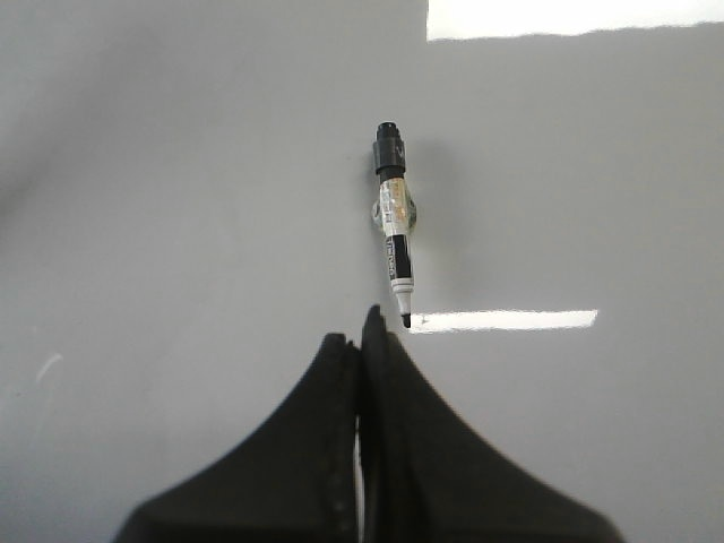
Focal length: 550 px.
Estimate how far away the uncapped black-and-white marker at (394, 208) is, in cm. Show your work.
True size ≈ 11.3 cm
Endpoints: (394, 123), (394, 294)
Size in the image = 294 - 123 = 171 px
Depth = focal length · true size / size in the image = 550 · 11.3 / 171 = 36.3 cm
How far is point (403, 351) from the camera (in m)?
0.114
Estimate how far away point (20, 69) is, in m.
0.407
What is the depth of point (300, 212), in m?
0.377
